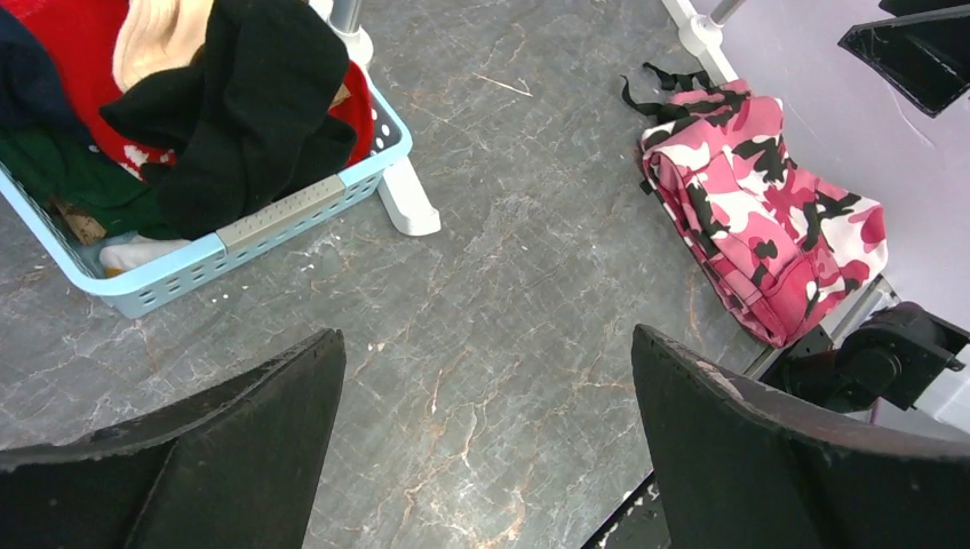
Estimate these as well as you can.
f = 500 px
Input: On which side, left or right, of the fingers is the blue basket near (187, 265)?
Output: left
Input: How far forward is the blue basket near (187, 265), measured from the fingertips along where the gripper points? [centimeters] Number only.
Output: 8.9
